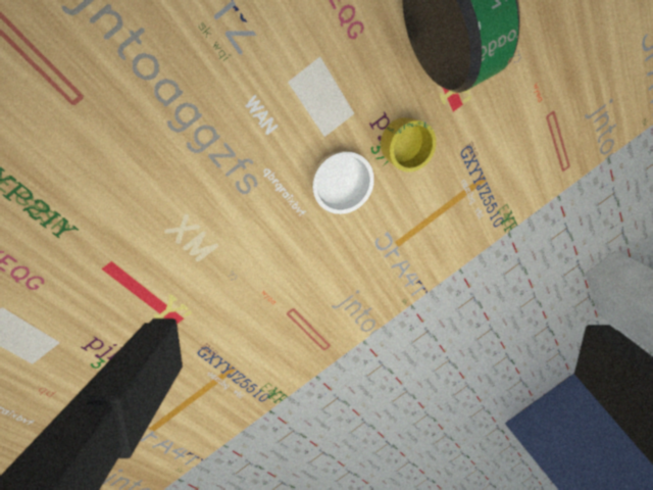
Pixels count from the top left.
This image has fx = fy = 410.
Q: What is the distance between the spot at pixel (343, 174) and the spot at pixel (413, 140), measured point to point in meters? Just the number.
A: 0.065
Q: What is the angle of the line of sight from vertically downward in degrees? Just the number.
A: 32
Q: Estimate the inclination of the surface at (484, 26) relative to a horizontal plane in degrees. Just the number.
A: 1
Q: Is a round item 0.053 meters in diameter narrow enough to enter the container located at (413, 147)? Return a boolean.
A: false
